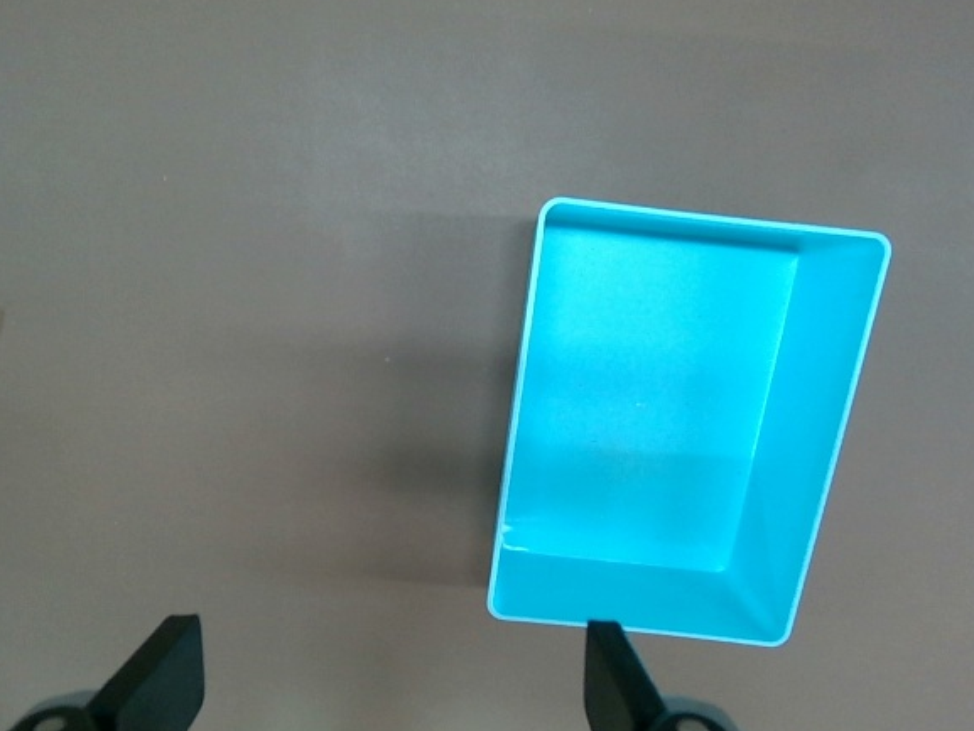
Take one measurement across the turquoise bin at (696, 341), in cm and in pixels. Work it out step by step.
True size ≈ 25.1 cm
Opposite edges: (513, 402), (839, 446)
Apparent size = √((839 − 513)² + (446 − 402)²) = 329 px
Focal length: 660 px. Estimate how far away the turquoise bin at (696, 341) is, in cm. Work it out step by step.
Depth = focal length × true size / apparent size = 660 × 25.1 / 329 = 50.4 cm
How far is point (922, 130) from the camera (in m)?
0.52
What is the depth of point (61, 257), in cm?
55.6
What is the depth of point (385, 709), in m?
0.65
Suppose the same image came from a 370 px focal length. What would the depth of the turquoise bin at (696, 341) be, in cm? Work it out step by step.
Depth = focal length × true size / apparent size = 370 × 25.1 / 329 = 28.2 cm
